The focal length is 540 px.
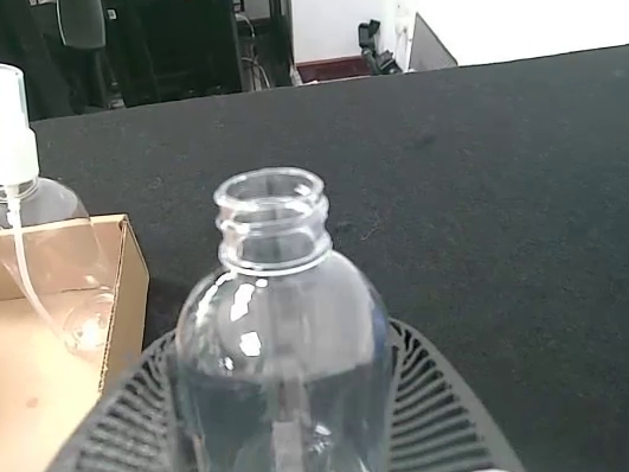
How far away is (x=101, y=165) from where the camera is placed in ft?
1.271

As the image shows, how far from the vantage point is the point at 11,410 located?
261 millimetres

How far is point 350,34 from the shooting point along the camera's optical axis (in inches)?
64.58

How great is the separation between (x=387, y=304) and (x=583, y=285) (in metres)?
0.105

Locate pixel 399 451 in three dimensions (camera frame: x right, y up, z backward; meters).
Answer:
(0.014, -0.036, -0.090)

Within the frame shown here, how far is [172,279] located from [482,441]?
24.9cm

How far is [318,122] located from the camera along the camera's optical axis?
0.407 m

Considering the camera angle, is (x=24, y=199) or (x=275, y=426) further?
(x=24, y=199)

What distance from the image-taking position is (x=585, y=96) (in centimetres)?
40.4

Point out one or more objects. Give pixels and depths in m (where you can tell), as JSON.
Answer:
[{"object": "upright clear bottle", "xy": [276, 355]}, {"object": "capped bottle", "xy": [14, 199], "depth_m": 0.218}]

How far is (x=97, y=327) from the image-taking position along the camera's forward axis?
0.908 ft

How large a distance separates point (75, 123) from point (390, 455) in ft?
1.354

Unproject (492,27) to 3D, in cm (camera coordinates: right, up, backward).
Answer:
(29.3, 34.2, -89.1)

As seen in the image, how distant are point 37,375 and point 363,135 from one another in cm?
25.6

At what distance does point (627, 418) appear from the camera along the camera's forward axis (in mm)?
241

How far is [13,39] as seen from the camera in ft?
2.457

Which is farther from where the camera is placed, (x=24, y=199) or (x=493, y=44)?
(x=493, y=44)

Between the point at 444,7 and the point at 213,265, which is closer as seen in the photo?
the point at 213,265
